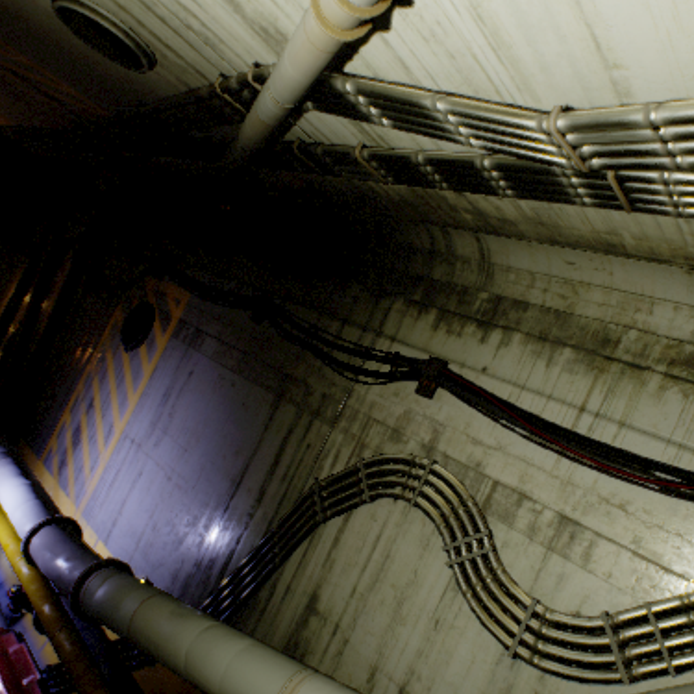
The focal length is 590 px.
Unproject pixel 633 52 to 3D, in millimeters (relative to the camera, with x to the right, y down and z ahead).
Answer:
(1222, -1236, 2457)

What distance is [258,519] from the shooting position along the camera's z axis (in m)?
6.57

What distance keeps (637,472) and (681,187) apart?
208 cm

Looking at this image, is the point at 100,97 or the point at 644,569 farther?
the point at 100,97

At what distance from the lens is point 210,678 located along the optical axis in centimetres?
452

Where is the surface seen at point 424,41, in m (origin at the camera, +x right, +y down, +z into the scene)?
(0.42, -1.58, 3.13)

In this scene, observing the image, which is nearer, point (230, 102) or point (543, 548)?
point (543, 548)

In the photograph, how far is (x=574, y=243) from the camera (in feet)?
15.1

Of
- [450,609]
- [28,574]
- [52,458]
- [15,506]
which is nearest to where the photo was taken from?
[450,609]

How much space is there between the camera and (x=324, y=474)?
615 centimetres

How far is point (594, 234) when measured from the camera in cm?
426

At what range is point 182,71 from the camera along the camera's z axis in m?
5.24

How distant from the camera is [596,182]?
337cm

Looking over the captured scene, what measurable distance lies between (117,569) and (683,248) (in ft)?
19.6

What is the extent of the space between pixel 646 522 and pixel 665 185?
2.34m

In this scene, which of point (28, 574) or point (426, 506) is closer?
point (426, 506)

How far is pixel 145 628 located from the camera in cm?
522

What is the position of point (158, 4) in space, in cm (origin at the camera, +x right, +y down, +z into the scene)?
(-126, -232, 428)

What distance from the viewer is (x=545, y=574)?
170 inches

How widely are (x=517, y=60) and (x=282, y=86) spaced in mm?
1563

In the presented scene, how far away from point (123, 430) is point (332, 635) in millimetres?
5086

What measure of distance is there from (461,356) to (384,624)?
8.24 ft

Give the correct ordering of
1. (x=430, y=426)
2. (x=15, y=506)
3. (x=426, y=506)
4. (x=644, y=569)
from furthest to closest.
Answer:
1. (x=15, y=506)
2. (x=430, y=426)
3. (x=426, y=506)
4. (x=644, y=569)
